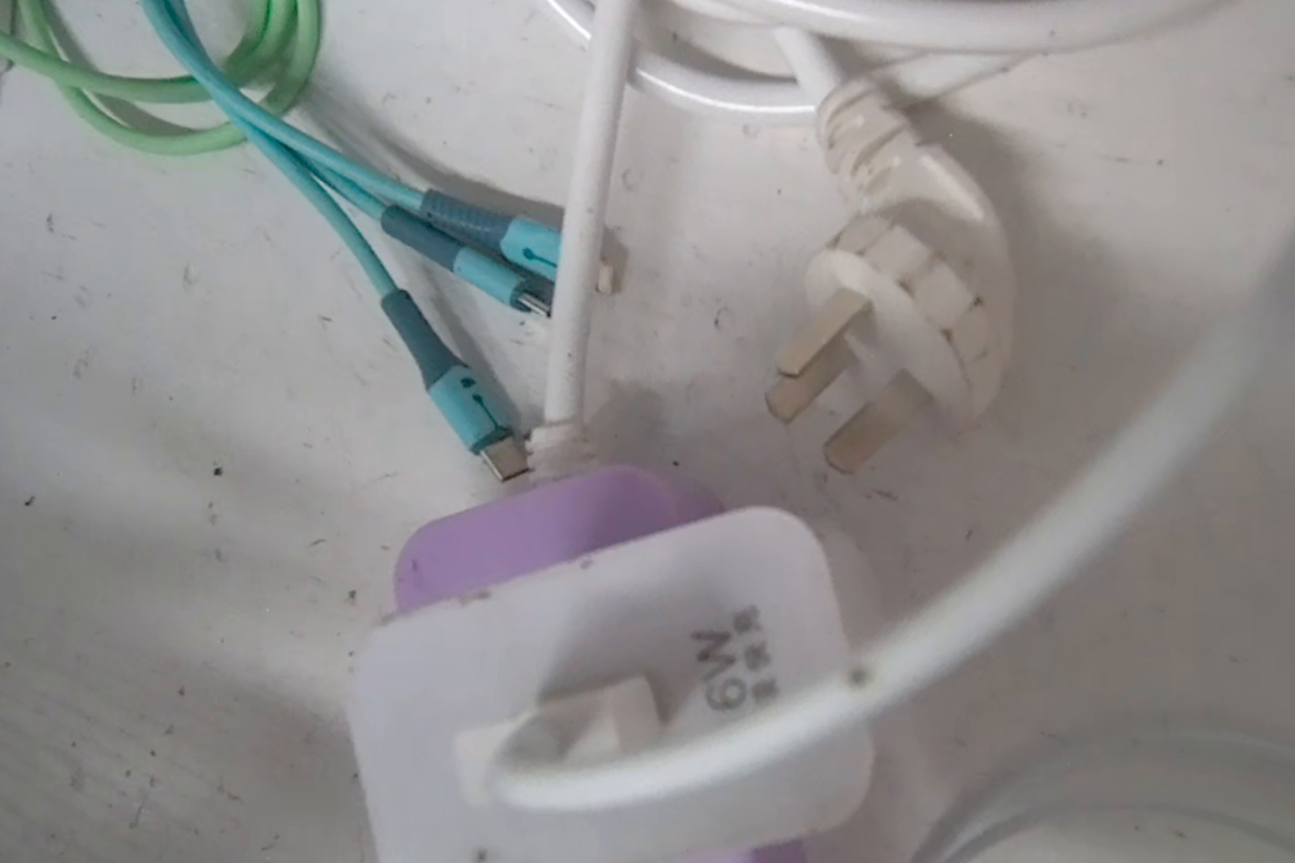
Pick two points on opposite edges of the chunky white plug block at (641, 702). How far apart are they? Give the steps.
Real span ≈ 5.0 cm
Opposite edges: (360, 767), (847, 655)
Span in pixels = √((847 − 360)² + (767 − 655)²) = 500 px
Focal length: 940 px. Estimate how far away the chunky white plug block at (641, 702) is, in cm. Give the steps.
Distance = focal length × real span / span in pixels = 940 × 5.0 / 500 = 9.4 cm
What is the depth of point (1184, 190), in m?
0.16
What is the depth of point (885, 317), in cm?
14.0
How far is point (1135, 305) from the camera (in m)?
0.16
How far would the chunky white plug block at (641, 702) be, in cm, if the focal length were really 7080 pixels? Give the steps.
Distance = focal length × real span / span in pixels = 7080 × 5.0 / 500 = 70.8 cm
